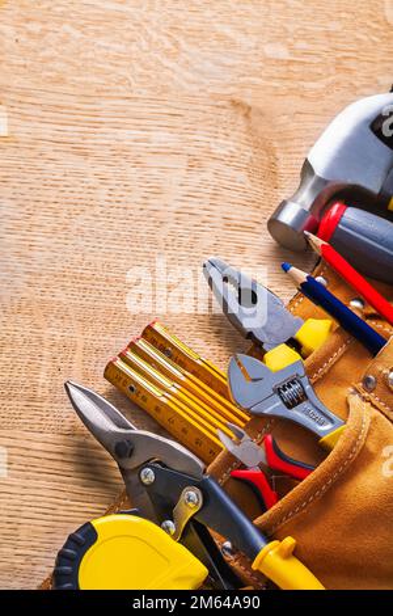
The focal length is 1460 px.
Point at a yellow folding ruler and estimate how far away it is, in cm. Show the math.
Location: (176, 389)
Endpoints: (129, 345), (229, 434)
Apparent size = sqrt((229 - 129)^2 + (434 - 345)^2) = 134 px
Physical size: about 7.7 cm
Distance from the camera = focal length * physical size / apparent size = 1460 * 7.7 / 134 = 83.9 cm
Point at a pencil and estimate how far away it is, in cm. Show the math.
Location: (336, 309)
Endpoints: (282, 264), (381, 347)
Apparent size = sqrt((381 - 282)^2 + (347 - 264)^2) = 129 px
Physical size: about 7.3 cm
Distance from the camera = focal length * physical size / apparent size = 1460 * 7.3 / 129 = 82.6 cm
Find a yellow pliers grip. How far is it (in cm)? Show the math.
Location: (284, 566)
Endpoints: (261, 549), (324, 589)
Apparent size = sqrt((324 - 261)^2 + (589 - 549)^2) = 75 px
Physical size: about 3.8 cm
Distance from the camera = focal length * physical size / apparent size = 1460 * 3.8 / 75 = 74.0 cm
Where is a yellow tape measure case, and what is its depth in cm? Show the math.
Location: (125, 557)
Endpoints: (58, 555), (203, 565)
Apparent size = sqrt((203 - 58)^2 + (565 - 555)^2) = 145 px
Physical size: about 7.6 cm
Distance from the camera = focal length * physical size / apparent size = 1460 * 7.6 / 145 = 76.5 cm
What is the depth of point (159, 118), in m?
0.941
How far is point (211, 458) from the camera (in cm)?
82.3
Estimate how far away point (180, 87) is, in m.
0.952
